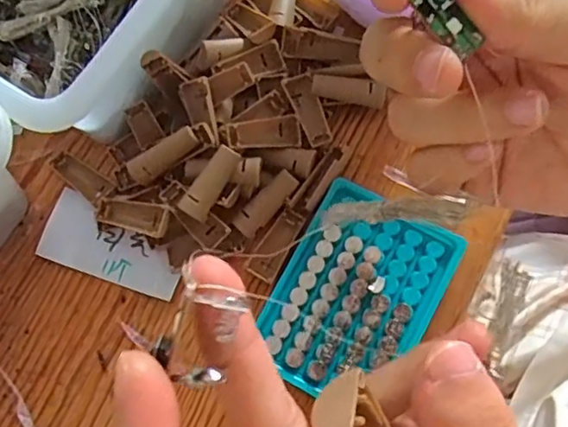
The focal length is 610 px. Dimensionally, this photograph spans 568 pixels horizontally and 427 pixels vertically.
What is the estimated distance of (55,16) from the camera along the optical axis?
38.4cm

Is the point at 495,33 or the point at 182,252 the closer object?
the point at 495,33

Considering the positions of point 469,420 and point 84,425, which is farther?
point 84,425

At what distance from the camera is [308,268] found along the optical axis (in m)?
0.390

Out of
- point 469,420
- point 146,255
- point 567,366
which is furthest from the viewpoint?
point 146,255

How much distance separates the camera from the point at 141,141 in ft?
1.323

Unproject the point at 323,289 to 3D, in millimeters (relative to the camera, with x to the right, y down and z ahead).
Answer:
(25, 48, 388)

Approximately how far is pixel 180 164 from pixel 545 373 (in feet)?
0.873

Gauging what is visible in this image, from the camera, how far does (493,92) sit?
16.1 centimetres

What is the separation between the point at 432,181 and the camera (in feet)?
0.601

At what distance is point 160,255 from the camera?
40.5 centimetres

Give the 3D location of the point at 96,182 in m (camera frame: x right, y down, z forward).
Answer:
(-0.129, -0.021, 0.419)

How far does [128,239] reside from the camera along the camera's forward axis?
16.23 inches

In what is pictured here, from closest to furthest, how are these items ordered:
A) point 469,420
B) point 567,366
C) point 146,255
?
point 469,420, point 567,366, point 146,255

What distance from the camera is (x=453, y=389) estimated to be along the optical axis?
136 mm

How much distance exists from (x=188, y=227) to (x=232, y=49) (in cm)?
12.5

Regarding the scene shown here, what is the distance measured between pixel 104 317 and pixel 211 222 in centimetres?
9.5

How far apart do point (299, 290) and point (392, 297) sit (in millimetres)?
59

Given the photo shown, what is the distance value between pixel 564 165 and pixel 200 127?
0.814ft

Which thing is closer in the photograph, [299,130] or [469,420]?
[469,420]

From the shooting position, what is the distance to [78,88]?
0.357m

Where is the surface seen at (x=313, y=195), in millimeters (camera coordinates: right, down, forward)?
(20, -12, 405)

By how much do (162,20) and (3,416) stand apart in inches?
10.79
